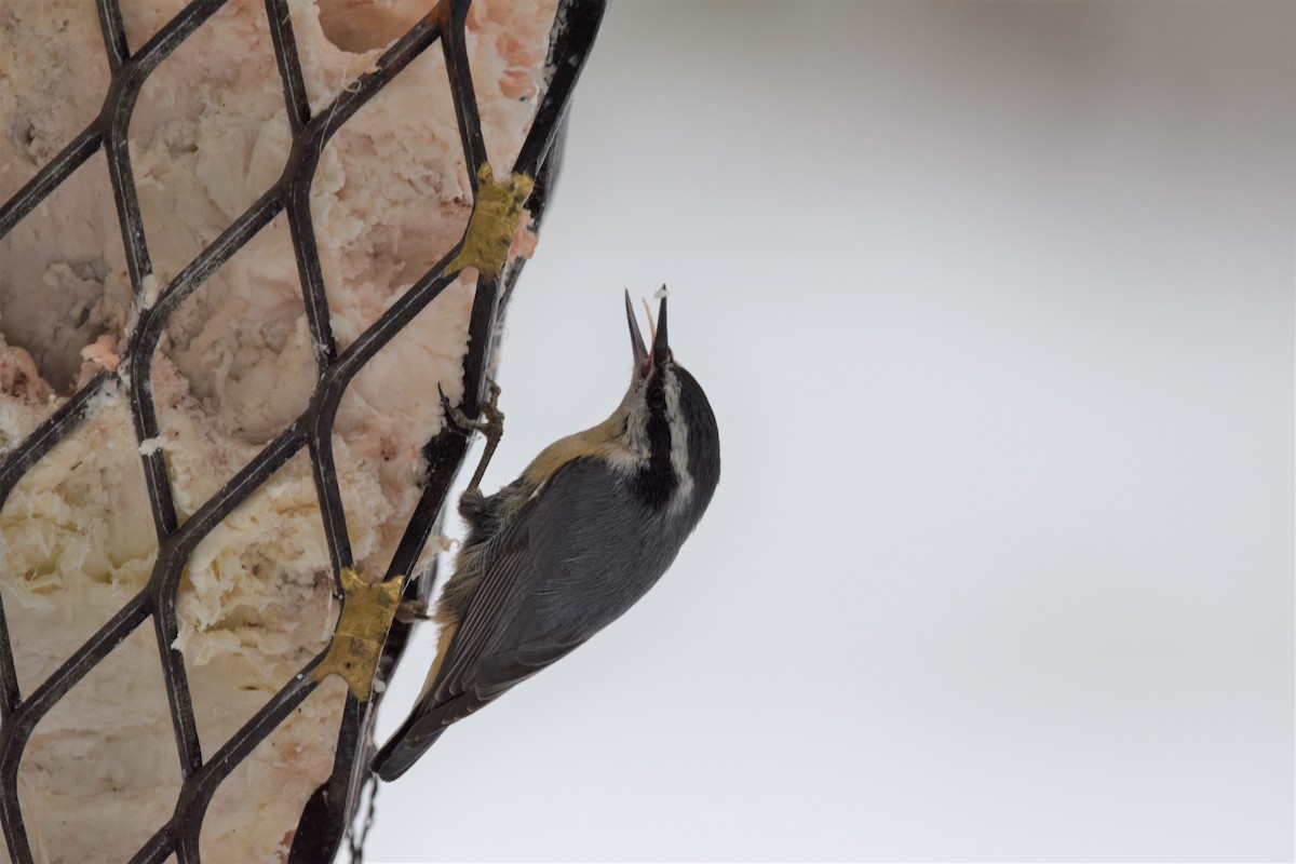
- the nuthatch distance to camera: 32.3 cm
